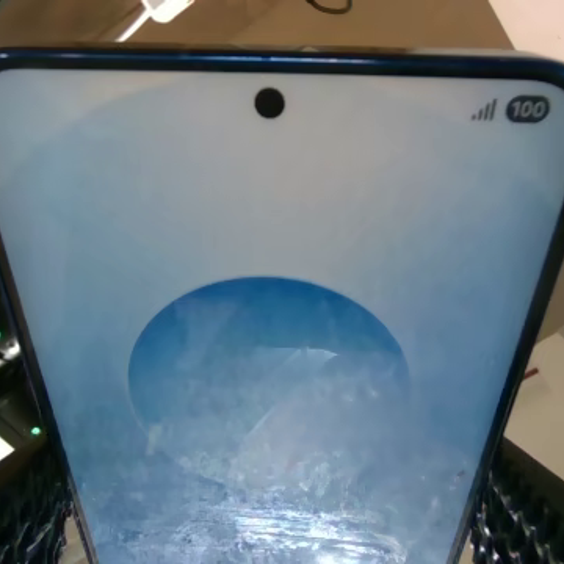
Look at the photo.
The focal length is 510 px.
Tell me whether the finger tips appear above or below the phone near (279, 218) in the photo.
below
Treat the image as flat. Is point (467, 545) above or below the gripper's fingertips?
below
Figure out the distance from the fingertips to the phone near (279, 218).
~2.1 in
